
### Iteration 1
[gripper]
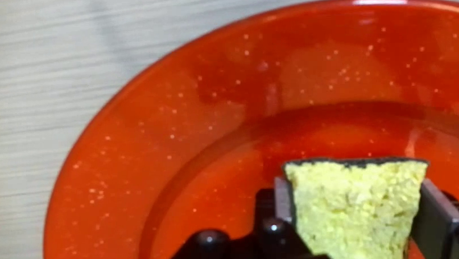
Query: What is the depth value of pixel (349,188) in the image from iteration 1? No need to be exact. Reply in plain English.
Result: 147 millimeters, roughly.

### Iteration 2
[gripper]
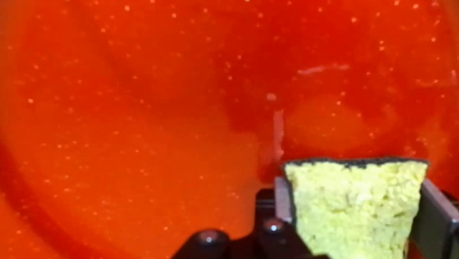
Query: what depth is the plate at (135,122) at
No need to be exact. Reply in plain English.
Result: Estimated at 165 millimeters.
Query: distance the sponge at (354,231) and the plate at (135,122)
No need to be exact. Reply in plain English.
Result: About 92 millimeters.

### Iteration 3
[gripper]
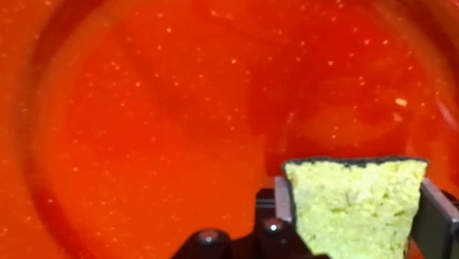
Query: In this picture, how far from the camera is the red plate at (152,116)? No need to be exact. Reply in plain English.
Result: Maybe 172 millimeters.

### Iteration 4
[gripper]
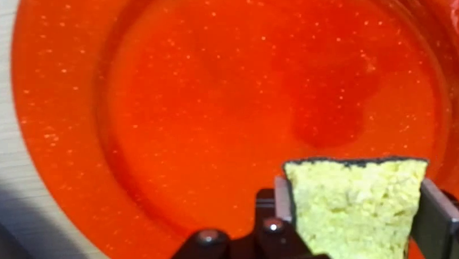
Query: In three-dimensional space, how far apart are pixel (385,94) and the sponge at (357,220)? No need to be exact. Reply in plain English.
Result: About 79 millimeters.
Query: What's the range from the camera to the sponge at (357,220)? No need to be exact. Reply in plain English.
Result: Approximately 147 millimeters.
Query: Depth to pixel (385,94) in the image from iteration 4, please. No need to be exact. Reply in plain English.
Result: Estimated at 201 millimeters.
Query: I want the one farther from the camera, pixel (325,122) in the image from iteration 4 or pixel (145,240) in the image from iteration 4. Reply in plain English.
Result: I'd go with pixel (145,240) in the image from iteration 4.
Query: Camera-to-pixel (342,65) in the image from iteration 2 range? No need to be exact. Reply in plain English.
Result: That's 147 millimeters.
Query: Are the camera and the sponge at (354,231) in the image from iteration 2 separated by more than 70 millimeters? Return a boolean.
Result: True
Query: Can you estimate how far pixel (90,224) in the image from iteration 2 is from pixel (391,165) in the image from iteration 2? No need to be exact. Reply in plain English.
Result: I'd say 129 millimeters.
